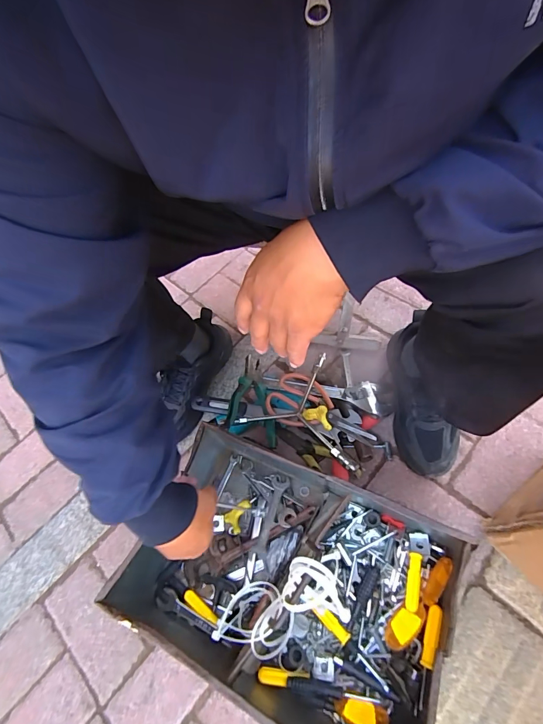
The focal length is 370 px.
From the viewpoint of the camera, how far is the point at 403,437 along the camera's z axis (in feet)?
2.09

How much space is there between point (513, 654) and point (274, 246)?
62.1cm

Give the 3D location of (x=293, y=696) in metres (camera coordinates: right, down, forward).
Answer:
(0.030, 0.452, 0.498)

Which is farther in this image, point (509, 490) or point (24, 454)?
point (24, 454)

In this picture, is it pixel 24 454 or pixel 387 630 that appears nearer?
pixel 387 630

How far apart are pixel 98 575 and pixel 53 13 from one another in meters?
0.73

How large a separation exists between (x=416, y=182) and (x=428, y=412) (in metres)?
0.47

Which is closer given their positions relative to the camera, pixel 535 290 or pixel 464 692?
pixel 535 290

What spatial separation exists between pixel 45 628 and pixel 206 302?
2.284ft

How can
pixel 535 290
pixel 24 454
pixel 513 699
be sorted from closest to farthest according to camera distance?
pixel 535 290 < pixel 513 699 < pixel 24 454

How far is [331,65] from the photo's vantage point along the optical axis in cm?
19.3

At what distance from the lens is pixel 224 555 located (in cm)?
59.4

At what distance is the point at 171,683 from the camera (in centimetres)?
54.3

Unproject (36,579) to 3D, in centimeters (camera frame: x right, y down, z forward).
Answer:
(-41.2, 38.2, 64.6)

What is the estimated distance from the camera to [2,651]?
1.957ft

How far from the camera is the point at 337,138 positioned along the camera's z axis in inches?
8.17

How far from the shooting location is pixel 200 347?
2.349 ft

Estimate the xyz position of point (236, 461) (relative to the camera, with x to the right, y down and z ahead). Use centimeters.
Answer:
(-6.7, 18.7, 69.3)

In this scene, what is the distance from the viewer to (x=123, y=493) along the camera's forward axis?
1.116 ft

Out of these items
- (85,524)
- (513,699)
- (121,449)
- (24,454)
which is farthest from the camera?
(24,454)

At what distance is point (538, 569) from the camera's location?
47.4cm

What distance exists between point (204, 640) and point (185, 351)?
1.519 feet

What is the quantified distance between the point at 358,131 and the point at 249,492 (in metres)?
0.59
